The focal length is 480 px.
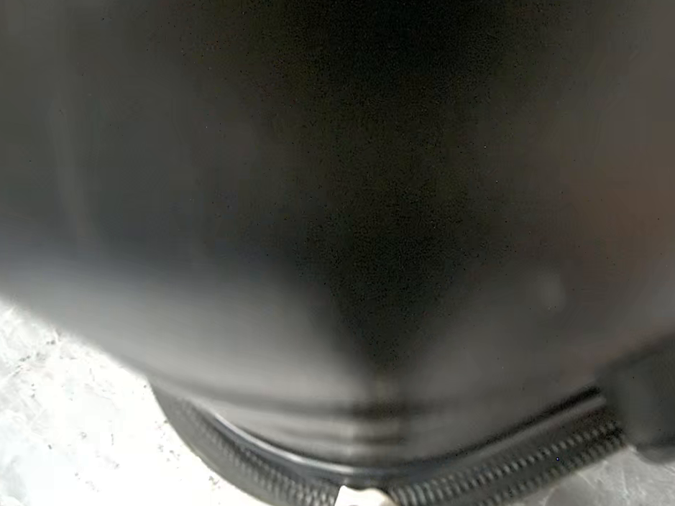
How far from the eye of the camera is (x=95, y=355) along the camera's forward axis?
0.227 m

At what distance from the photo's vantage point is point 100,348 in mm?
178

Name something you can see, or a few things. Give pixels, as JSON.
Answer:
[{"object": "zippers", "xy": [515, 481]}]

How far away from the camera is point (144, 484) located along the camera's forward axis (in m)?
0.199

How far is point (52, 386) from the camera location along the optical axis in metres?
0.223

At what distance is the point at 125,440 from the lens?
0.208 m
